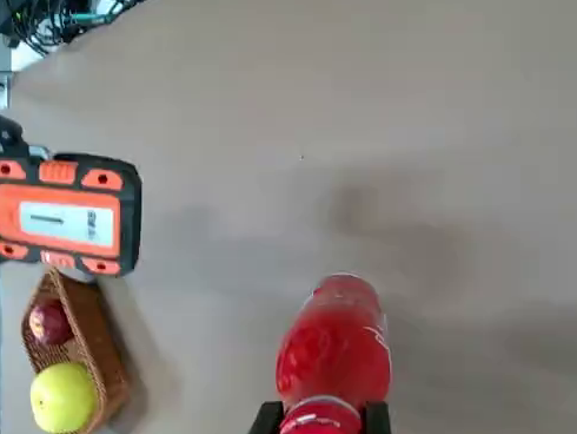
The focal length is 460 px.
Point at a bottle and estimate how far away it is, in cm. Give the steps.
Location: (333, 370)
Edges: (279, 393), (385, 395)
Size in pixels = √((385 − 279)² + (395 − 393)²) = 106 px
Real size ≈ 4.0 cm
Distance from the camera = focal length × real size / size in pixels = 460 × 4.0 / 106 = 17.4 cm
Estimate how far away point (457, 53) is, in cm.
43.4
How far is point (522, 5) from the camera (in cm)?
40.1
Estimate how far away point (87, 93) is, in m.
0.839
